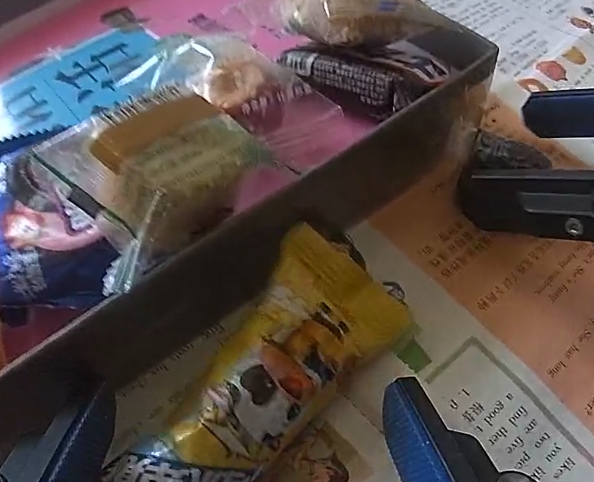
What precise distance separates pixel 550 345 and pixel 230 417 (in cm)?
10.1

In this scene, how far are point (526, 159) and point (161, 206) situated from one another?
0.431 ft

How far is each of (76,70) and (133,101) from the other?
0.14 m

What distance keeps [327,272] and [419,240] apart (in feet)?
0.17

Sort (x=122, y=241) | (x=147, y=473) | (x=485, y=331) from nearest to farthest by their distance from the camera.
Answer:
(x=147, y=473)
(x=122, y=241)
(x=485, y=331)

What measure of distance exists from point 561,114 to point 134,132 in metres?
0.15

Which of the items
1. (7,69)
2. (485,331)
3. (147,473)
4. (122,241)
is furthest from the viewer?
(7,69)

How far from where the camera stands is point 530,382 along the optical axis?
0.443 ft

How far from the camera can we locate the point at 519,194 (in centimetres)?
11.5

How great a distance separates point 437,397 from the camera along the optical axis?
0.440 ft

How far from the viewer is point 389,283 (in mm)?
157

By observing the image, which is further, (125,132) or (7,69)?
(7,69)

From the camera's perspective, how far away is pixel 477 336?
0.477 feet

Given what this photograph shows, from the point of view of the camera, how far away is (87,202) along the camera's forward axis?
0.12 meters

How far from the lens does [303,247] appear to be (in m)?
0.13

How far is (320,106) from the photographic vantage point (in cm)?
16.0

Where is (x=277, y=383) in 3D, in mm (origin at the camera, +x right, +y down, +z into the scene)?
(-4, 33, 114)

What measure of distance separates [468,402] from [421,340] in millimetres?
24

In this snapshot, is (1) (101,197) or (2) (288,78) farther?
(2) (288,78)

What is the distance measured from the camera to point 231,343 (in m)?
0.12

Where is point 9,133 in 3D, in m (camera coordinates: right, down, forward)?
(-0.126, -0.049, 0.195)

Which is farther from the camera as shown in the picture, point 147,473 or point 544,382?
point 544,382

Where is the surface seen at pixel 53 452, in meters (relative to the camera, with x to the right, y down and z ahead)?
(-0.045, 0.039, 0.080)
